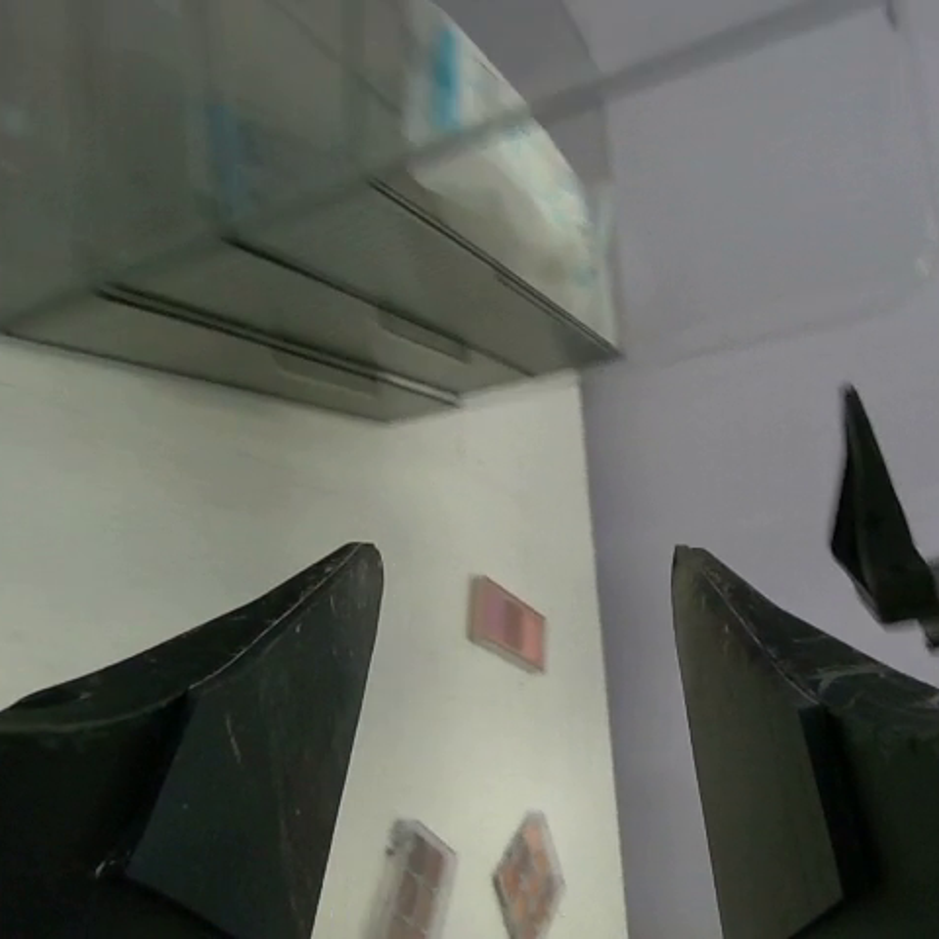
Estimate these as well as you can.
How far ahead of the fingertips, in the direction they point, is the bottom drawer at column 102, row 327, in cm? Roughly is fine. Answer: Around 13 cm to go.
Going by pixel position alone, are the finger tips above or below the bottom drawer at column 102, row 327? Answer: In the image, the finger tips are below the bottom drawer at column 102, row 327.
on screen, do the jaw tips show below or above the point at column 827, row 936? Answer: The jaw tips appear above the point at column 827, row 936 in the image.
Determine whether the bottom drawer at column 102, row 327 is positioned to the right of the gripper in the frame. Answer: No
